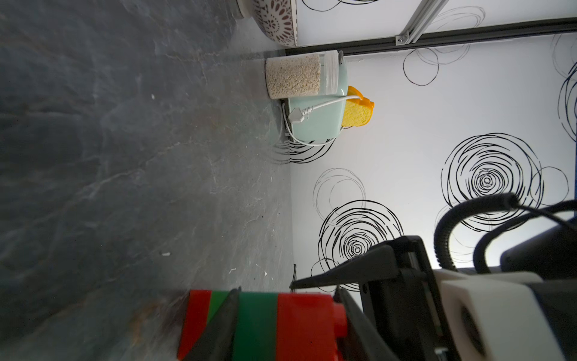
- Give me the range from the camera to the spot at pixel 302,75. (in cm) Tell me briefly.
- The spot at pixel 302,75 is at a depth of 33.8 cm.
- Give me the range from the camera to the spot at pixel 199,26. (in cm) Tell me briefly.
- The spot at pixel 199,26 is at a depth of 13.9 cm.
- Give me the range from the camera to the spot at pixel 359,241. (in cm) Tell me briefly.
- The spot at pixel 359,241 is at a depth of 73.4 cm.
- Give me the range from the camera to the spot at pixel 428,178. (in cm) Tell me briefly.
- The spot at pixel 428,178 is at a depth of 69.8 cm.
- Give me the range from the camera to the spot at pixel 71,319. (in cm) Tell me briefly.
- The spot at pixel 71,319 is at a depth of 6.1 cm.
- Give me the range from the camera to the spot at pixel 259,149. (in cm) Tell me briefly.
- The spot at pixel 259,149 is at a depth of 29.1 cm.
